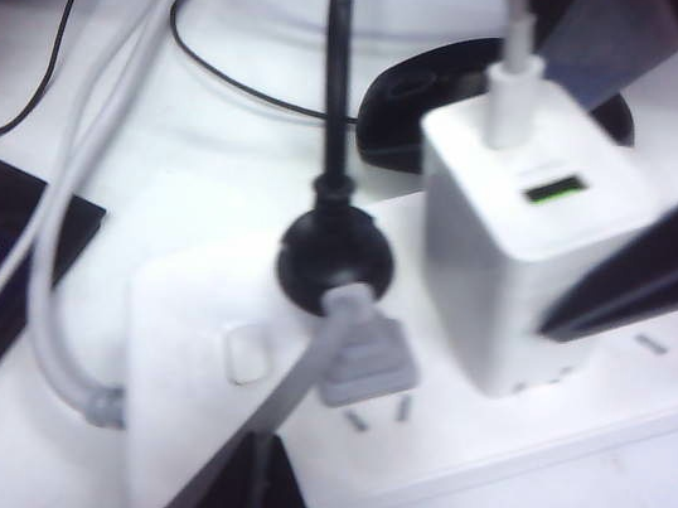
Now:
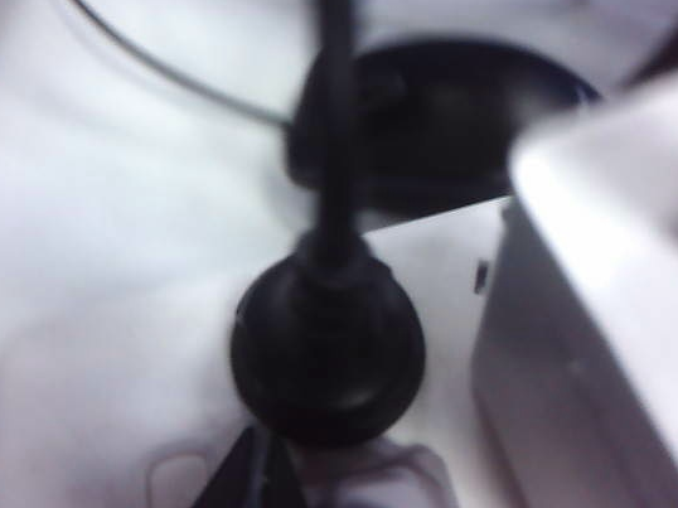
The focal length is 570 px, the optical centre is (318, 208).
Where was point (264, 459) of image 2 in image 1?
on the gripper
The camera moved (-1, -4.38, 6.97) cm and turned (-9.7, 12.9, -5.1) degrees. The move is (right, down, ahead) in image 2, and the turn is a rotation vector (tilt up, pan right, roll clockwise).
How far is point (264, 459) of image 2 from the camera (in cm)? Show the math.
Same point in image 1: it moves with the camera, so can't triangulate
Estimated depth ≈ 8.7 cm
